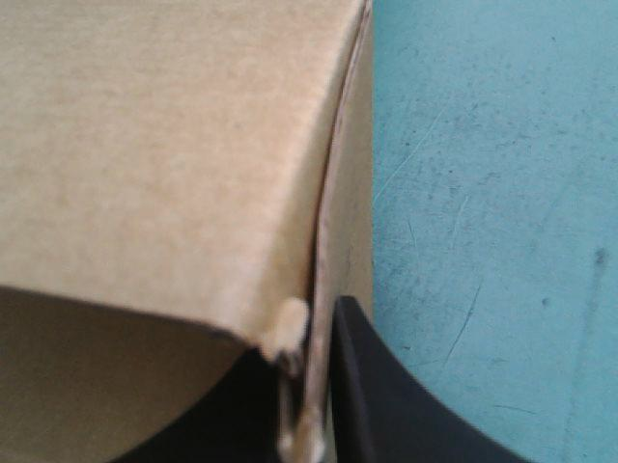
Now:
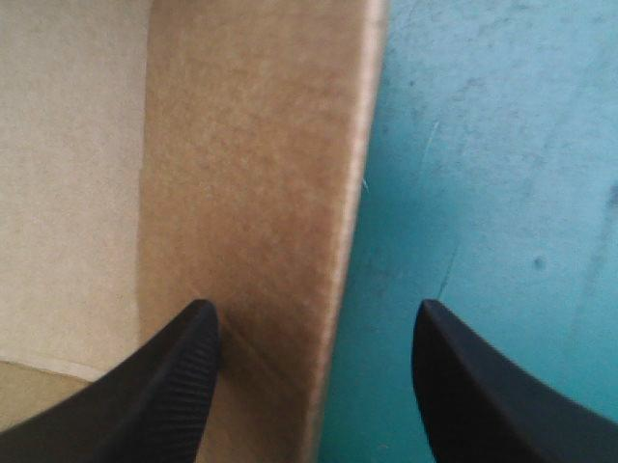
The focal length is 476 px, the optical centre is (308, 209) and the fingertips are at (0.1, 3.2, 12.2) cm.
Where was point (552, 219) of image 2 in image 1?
[554, 270]
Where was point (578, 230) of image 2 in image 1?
[575, 280]
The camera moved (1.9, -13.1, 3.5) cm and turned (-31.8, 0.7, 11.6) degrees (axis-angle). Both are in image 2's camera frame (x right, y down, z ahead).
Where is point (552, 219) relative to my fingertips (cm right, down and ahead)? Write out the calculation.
Same point in image 1: (554, 270)
Lens distortion: small
Corrected for the turn = (554, 270) rotated by (31.8, -0.7, -11.6) degrees = (555, -65)
Shift in y = -65 - 219 = -284 px
Pixels from centre = -65 - 209 = -274 px
Depth = (focal length * move down - pixels from centre * move ahead) / shift = (476 * (-13.1) - (-274) * 3.5) / (-284) = (-6235.6 - (-959)) / (-284) = -5276.6 / (-284) = 18.6 cm
Right of the camera = (x - centre x) * depth / focal length = (552 - 308) * 18.6 / 476 = 9.5 cm
Down from the camera = (y - centre y) * depth / focal length = (219 - 209) * 18.6 / 476 = 0.4 cm
Offset = (right, down, depth) - fingertips = (9.5, 0.4, 18.6) - (0.1, 3.2, 12.2) = (9.4, -2.8, 6.4) cm
Would the fingertips close on that exact spot? no
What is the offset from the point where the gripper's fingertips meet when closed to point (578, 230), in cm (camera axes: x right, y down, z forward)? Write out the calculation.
Same point in image 1: (575, 280)
Lens distortion: small
Corrected for the turn = (575, 280) rotated by (31.8, -0.7, -11.6) degrees = (577, -58)
Shift in y = -58 - 230 = -288 px
Pixels from centre = -58 - 209 = -267 px
Depth = (focal length * move down - pixels from centre * move ahead) / shift = (476 * (-13.1) - (-267) * 3.5) / (-288) = (-6235.6 - (-934.5)) / (-288) = -5301.1 / (-288) = 18.4 cm
Right of the camera = (x - centre x) * depth / focal length = (578 - 308) * 18.4 / 476 = 10.4 cm
Down from the camera = (y - centre y) * depth / focal length = (230 - 209) * 18.4 / 476 = 0.8 cm
Offset = (right, down, depth) - fingertips = (10.4, 0.8, 18.4) - (0.1, 3.2, 12.2) = (10.3, -2.4, 6.2) cm
Would the fingertips close on that exact spot? no
